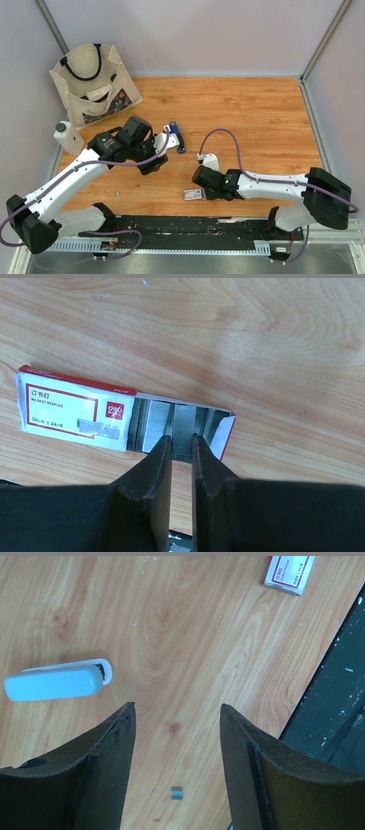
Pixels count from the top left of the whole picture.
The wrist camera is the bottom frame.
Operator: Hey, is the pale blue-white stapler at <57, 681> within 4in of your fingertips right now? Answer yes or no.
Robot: No
